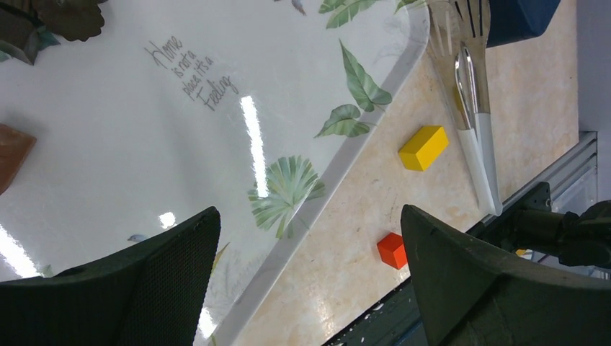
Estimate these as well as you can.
Tell me the sideways distance I'd have to cover to line up with the leaf-print tray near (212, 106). Report lengths in centimeters. Leave out the unit. Count right as positive. -7.1
How far is the navy blue box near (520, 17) from the end effector fingertips, in centimeters? Leave out the unit. 34.0
How far away from the fingertips is the chocolate near (18, 142), in centimeters? Leave out the unit. 15.9
The leaf-print tray: still ahead of the fingertips after they advance 4 centimetres in the direction they face? Yes or no? yes
